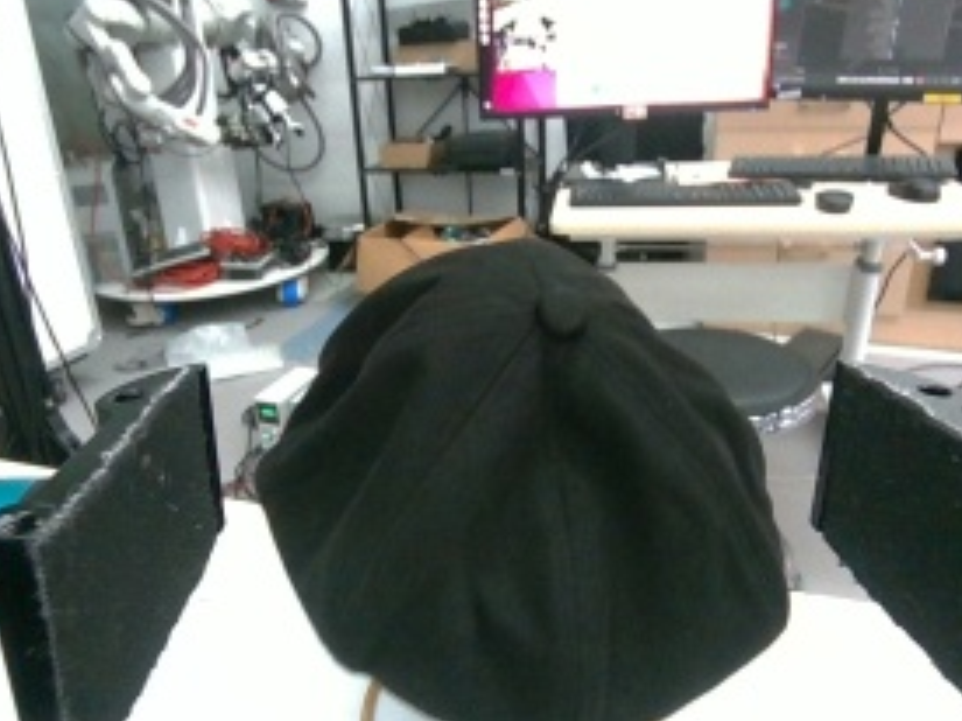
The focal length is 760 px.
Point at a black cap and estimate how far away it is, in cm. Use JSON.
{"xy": [519, 512], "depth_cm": 25.9}
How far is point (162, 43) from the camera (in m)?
2.711
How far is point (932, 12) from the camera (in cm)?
146.6
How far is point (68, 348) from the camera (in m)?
2.320
